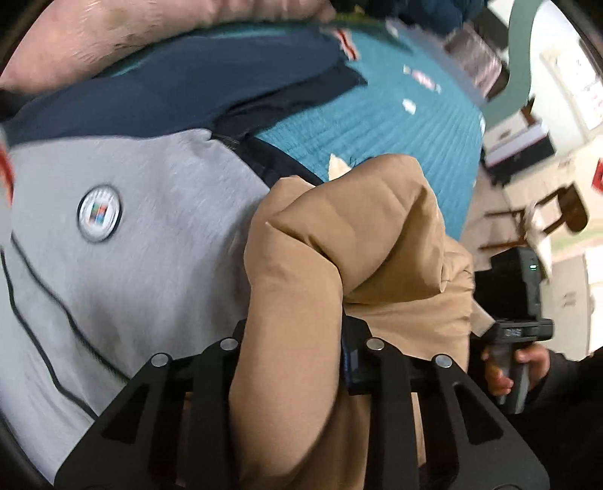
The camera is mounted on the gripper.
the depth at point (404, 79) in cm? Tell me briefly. 42.4 cm or so.
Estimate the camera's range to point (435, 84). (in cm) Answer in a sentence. I'd say 51.3 cm.
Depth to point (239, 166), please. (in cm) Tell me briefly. 19.1 cm, roughly.
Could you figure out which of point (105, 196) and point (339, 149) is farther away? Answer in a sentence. Point (339, 149) is further.
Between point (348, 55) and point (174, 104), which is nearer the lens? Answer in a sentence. Point (174, 104) is nearer the lens.
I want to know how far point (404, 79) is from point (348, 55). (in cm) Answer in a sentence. The distance is about 18.9 cm.
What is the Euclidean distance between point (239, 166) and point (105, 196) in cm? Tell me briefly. Around 12.5 cm, point to point.
